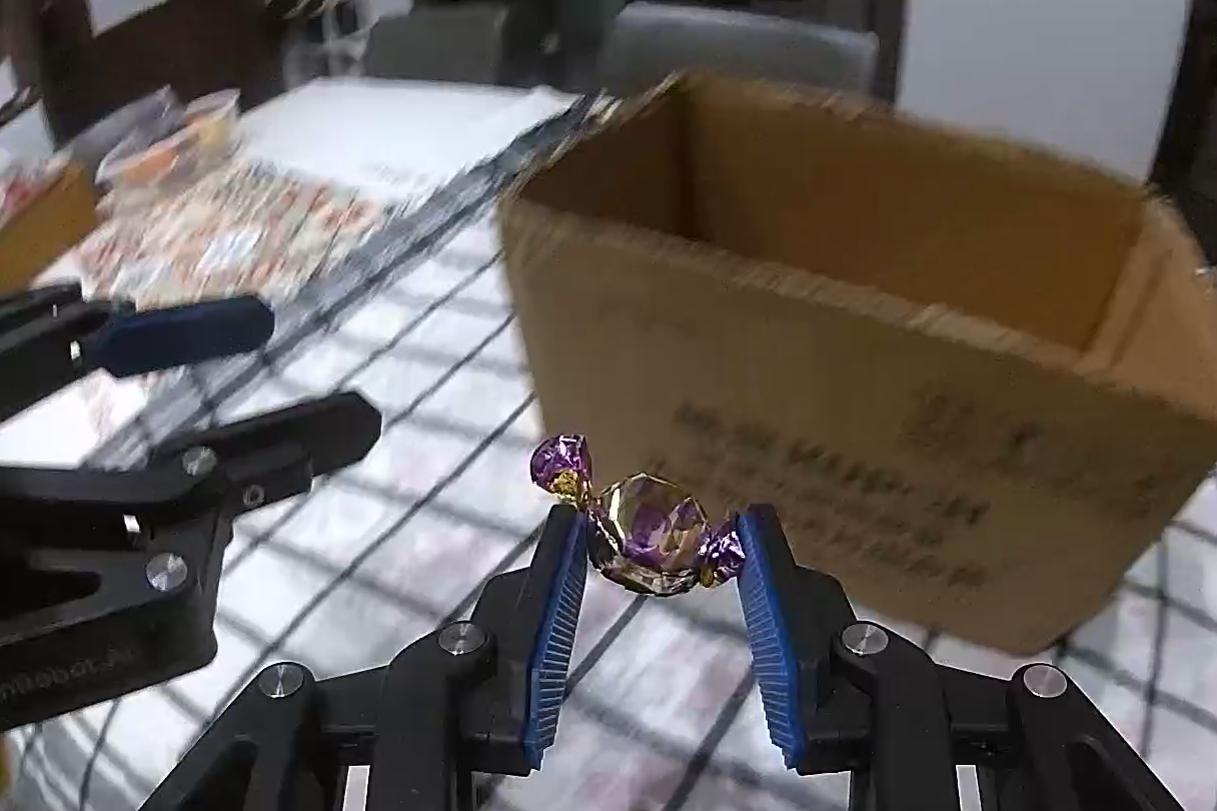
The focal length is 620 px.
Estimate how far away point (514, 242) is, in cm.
18.5
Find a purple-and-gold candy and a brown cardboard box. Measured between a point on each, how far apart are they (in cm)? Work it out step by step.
Purple-and-gold candy: pixel (654, 541), depth ≈ 11.8 cm
Brown cardboard box: pixel (960, 350), depth ≈ 13.2 cm
Difference across the image ≈ 8.1 cm
Depth difference = 13.2 − 11.8 = 1.4 cm
Distance = √(difference across the image² + depth difference²) = √(8.1² + 1.4²) = 8.2 cm
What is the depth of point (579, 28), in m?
1.632
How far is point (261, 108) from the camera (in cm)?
92.3
